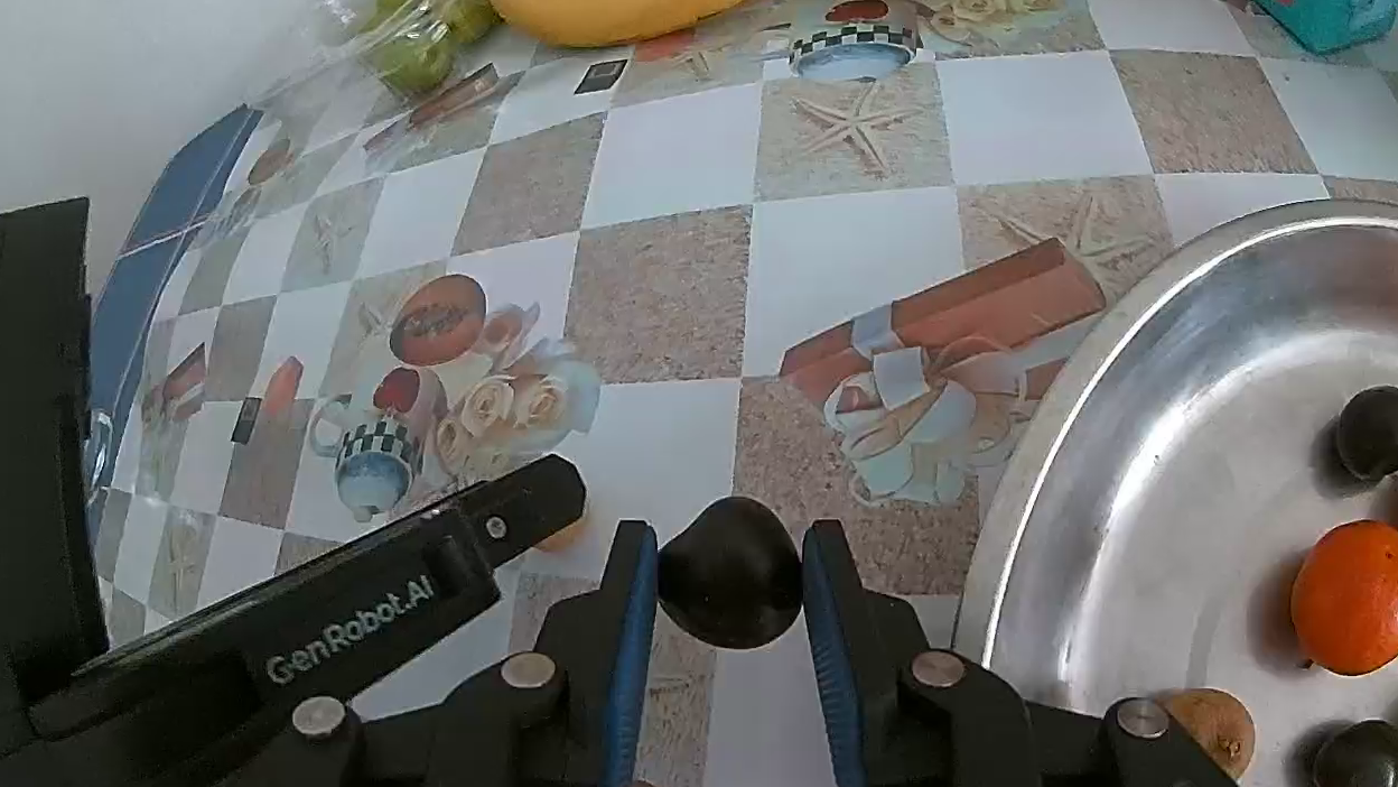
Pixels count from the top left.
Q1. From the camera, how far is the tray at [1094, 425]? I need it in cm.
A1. 13.5

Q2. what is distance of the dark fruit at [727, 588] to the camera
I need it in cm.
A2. 11.8

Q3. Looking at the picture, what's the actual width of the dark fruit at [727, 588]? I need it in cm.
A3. 2.7

